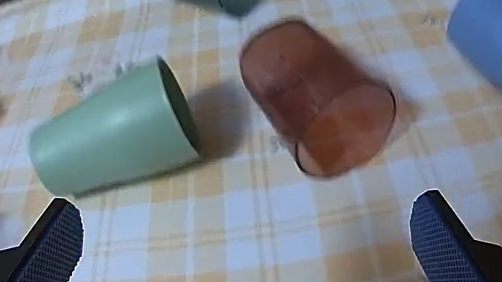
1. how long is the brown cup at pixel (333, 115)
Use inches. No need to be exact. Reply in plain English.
Based on the photo, the length of the brown cup at pixel (333, 115) is estimated at 4 inches.
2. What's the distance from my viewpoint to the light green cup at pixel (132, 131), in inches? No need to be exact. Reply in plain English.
The light green cup at pixel (132, 131) appears at a camera distance of 11 inches.
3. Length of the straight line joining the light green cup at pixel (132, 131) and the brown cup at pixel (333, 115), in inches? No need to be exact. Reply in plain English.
The direct distance between the light green cup at pixel (132, 131) and the brown cup at pixel (333, 115) works out to 5 inches.
